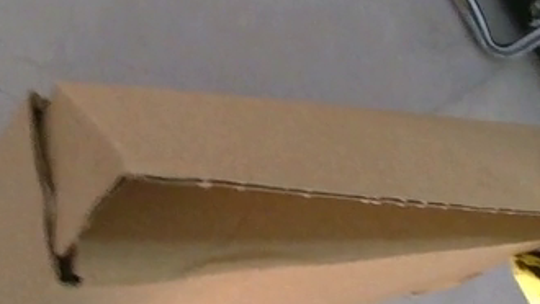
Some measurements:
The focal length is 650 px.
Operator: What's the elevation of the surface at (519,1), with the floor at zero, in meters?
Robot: 0.015 metres.
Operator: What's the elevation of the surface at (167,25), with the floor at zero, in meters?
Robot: 0.000 metres.
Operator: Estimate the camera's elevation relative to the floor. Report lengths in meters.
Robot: 0.272 metres.
